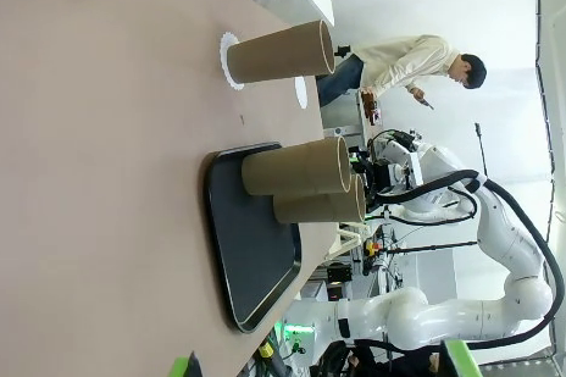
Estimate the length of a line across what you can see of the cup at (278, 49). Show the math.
Actual span ≈ 7.0 cm
Edge pixels: (277, 32), (282, 77)
Span in pixels = √((282 − 277)² + (77 − 32)²) = 45 px
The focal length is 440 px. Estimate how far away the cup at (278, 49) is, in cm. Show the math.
Depth = focal length × actual span / span in pixels = 440 × 7.0 / 45 = 68.4 cm
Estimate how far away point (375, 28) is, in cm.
304.6
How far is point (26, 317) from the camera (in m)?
0.27
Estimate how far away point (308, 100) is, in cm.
112.5
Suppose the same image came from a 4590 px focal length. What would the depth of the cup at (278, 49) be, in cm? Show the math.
Depth = focal length × actual span / span in pixels = 4590 × 7.0 / 45 = 714.0 cm
